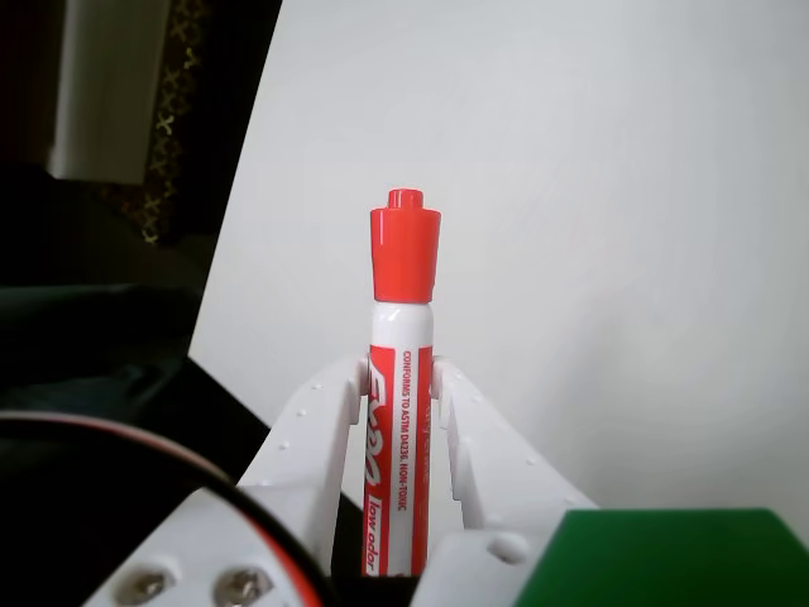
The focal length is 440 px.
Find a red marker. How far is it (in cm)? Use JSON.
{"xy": [402, 228], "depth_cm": 13.0}
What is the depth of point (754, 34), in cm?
20.0
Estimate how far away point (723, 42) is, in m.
0.206
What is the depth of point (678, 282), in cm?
23.1
